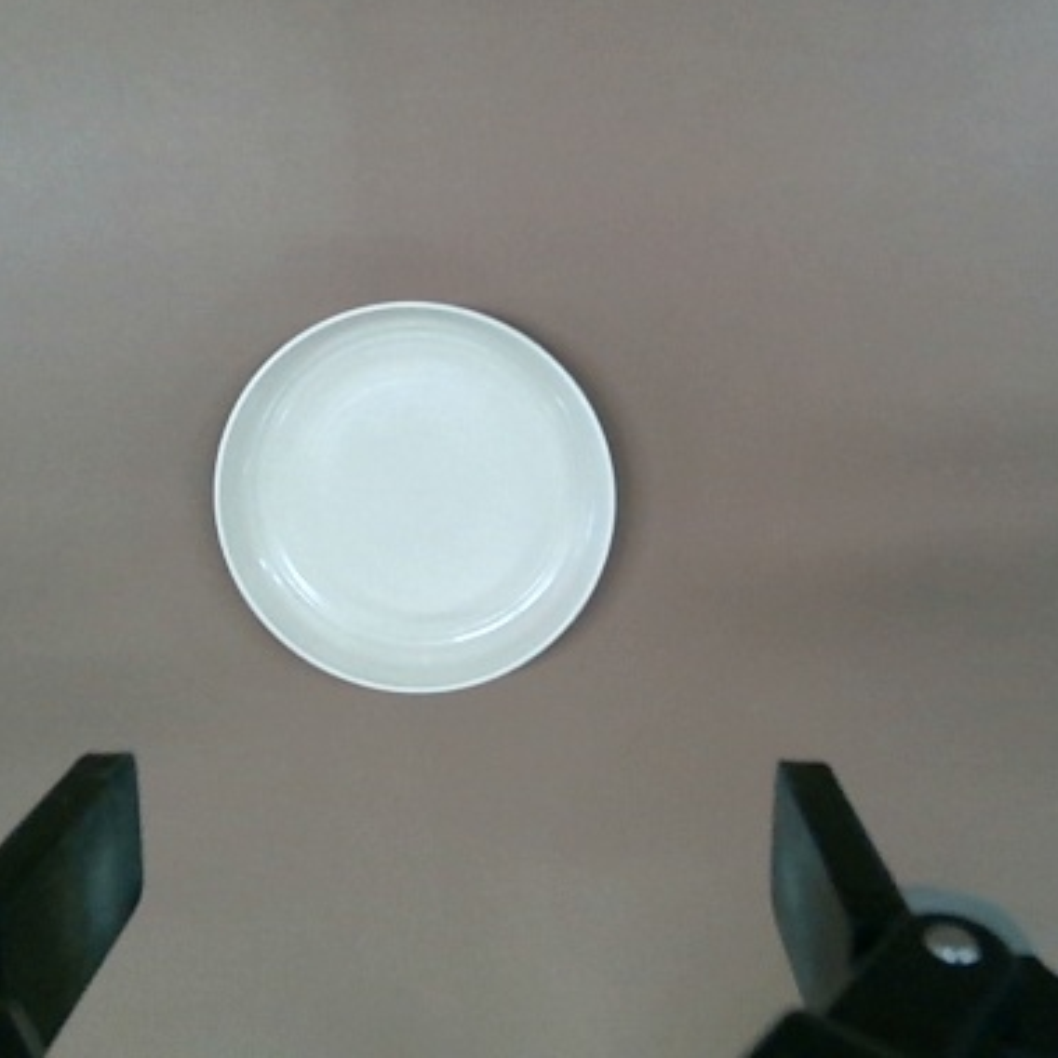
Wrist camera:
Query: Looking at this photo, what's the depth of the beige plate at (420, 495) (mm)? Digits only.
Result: 556
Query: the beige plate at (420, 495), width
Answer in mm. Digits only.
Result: 201
